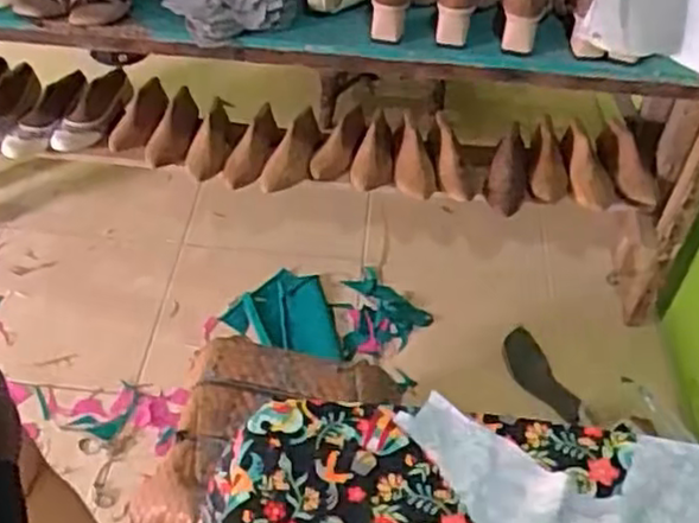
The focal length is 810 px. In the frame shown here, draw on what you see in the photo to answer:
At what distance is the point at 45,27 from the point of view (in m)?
1.258

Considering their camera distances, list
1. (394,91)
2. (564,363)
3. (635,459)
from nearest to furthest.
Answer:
1. (635,459)
2. (564,363)
3. (394,91)

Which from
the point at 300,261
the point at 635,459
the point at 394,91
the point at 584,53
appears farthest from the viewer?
the point at 394,91

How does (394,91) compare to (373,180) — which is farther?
(394,91)

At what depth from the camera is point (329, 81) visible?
6.624ft

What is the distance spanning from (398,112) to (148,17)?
0.905 metres

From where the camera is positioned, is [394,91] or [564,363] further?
[394,91]

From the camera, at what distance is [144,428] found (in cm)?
142.0

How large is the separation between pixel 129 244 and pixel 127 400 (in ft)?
1.275

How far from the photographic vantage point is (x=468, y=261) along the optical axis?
173.3 centimetres

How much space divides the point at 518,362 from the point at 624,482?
0.946 metres

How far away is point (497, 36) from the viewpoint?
1.221m

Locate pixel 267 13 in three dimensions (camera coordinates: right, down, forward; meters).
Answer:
(-0.125, -0.377, 1.226)

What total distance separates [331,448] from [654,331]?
1.100 meters

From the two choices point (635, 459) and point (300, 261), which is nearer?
point (635, 459)

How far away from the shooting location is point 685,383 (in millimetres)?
1496

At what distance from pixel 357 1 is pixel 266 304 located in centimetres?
65.5

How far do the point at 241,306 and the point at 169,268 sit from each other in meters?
0.173

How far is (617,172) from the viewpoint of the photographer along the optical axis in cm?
157.0

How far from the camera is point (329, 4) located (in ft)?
4.200

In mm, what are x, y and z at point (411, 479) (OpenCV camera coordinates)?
(47, 167, 627)

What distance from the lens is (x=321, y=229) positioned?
179.4cm

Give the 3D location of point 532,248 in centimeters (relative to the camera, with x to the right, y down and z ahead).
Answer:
(38.5, -2.8, 172.2)
